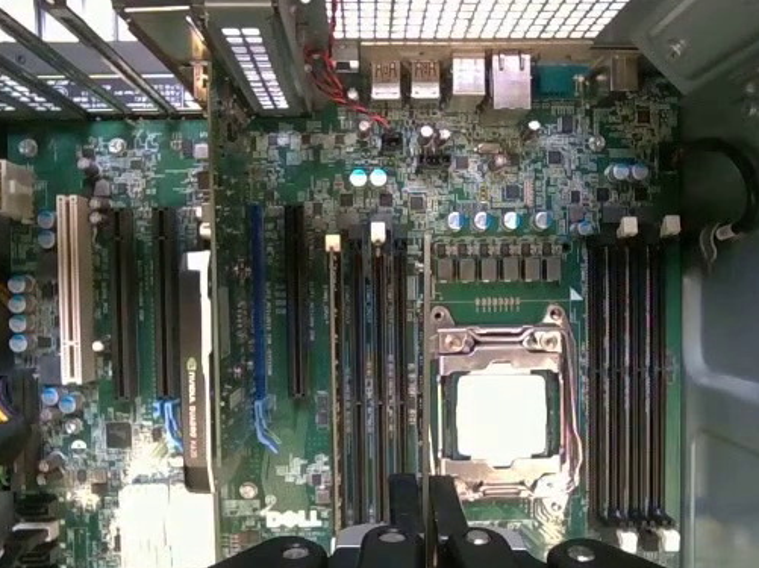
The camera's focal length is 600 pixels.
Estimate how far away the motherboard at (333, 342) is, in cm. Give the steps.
Real span ≈ 31.0 cm
Endpoints: (36, 373), (680, 308)
Span in pixels = sqrt((680 - 36)^2 + (373 - 308)^2) = 647 px
Distance from the camera = focal length * real span / span in pixels = 600 * 31.0 / 647 = 28.7 cm
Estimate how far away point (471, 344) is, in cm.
28.5
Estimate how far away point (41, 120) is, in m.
0.28
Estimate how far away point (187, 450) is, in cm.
21.7
